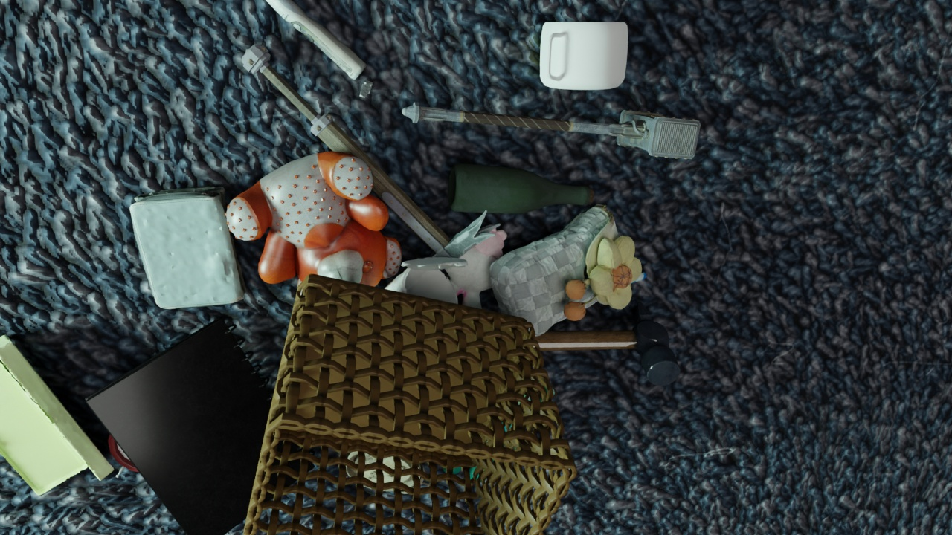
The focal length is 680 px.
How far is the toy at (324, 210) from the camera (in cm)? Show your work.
Opposite edges: (225, 216), (389, 216)
Actual size ≈ 17.9 cm
Apparent size = 389 - 225 = 164 px
Distance = focal length · actual size / apparent size = 680 · 17.9 / 164 = 74.2 cm
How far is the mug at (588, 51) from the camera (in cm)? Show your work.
Opposite edges: (539, 55), (627, 55)
Actual size ≈ 9.5 cm
Apparent size = 627 - 539 = 88 px
Distance = focal length · actual size / apparent size = 680 · 9.5 / 88 = 73.4 cm
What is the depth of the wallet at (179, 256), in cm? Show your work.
Opposite edges: (174, 190), (199, 307)
Actual size ≈ 13.1 cm
Apparent size = √((199 - 174)² + (307 - 190)²) = 120 px
Distance = focal length · actual size / apparent size = 680 · 13.1 / 120 = 74.2 cm
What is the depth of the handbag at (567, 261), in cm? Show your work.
Opposite edges: (499, 310), (631, 238)
Actual size ≈ 17.7 cm
Apparent size = √((631 - 499)² + (310 - 238)²) = 150 px
Distance = focal length · actual size / apparent size = 680 · 17.7 / 150 = 80.2 cm
